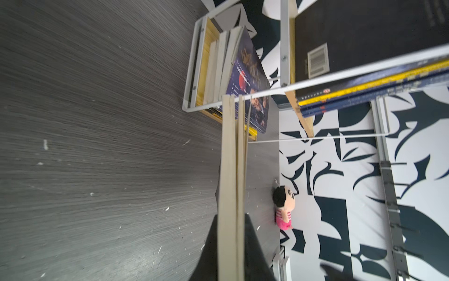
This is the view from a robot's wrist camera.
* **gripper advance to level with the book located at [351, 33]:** 16.7 cm
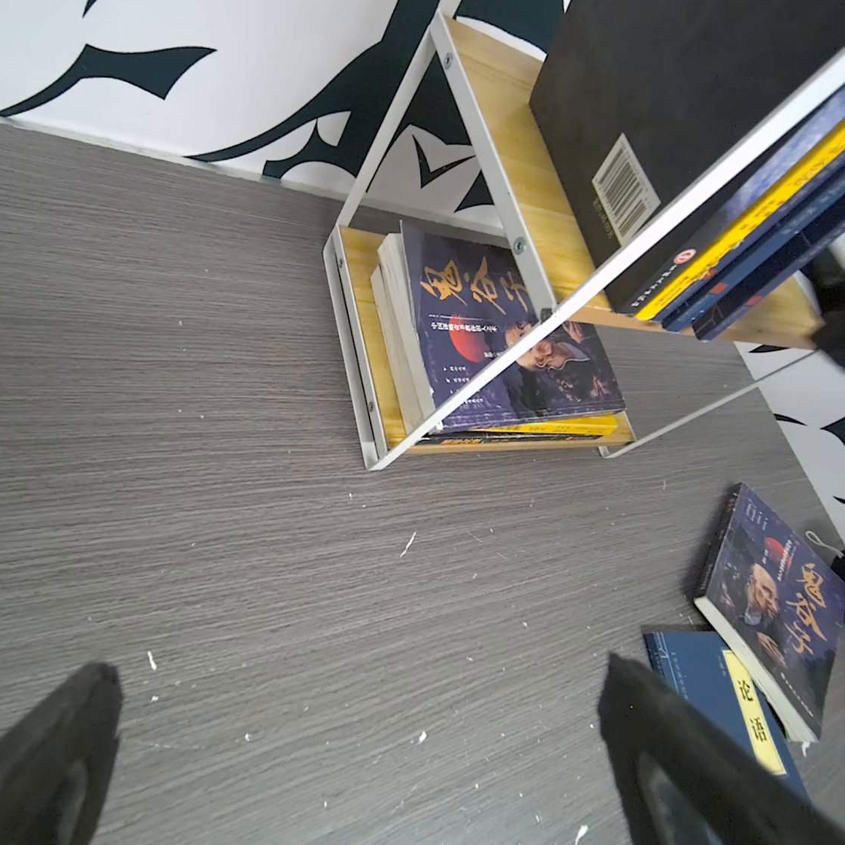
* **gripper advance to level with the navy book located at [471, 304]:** 32.3 cm
